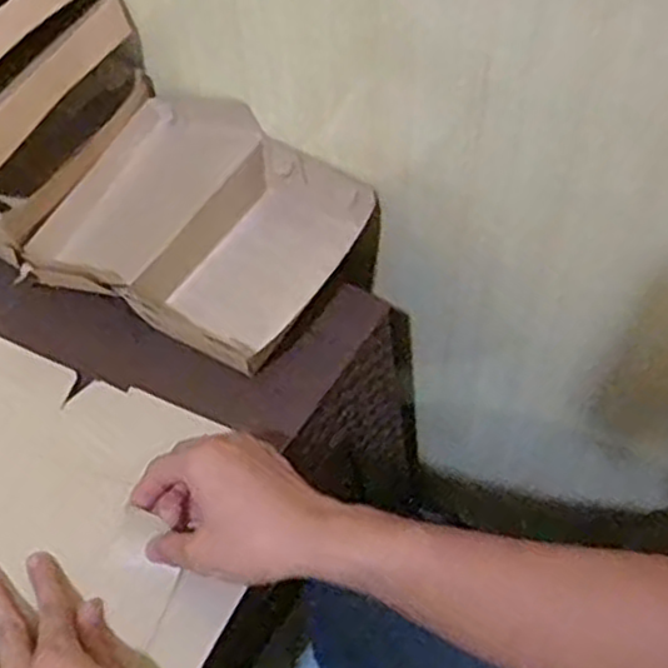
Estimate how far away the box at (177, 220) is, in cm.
69.2
